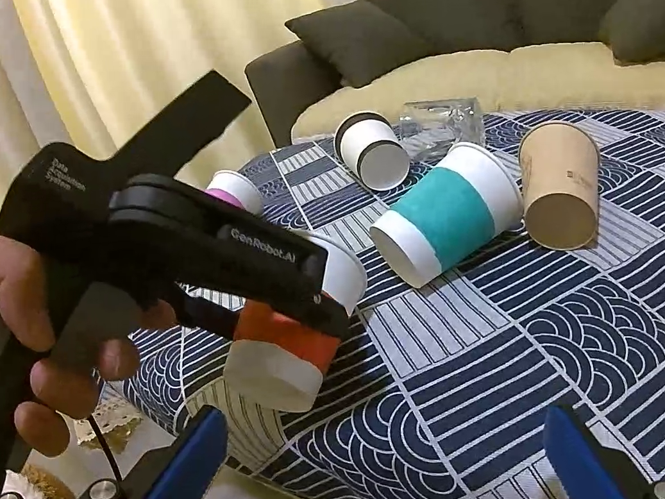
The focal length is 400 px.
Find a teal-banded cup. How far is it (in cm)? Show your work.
Pixel: (467, 198)
Endpoints: (416, 184), (478, 248)
Size in pixels = √((478 − 416)² + (248 − 184)²) = 89 px
True size ≈ 5.9 cm
Distance = focal length × true size / size in pixels = 400 × 5.9 / 89 = 26.5 cm
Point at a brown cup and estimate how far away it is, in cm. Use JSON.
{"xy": [560, 160], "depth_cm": 24.0}
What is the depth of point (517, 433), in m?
0.17
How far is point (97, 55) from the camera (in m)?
0.67
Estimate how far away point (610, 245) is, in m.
0.24
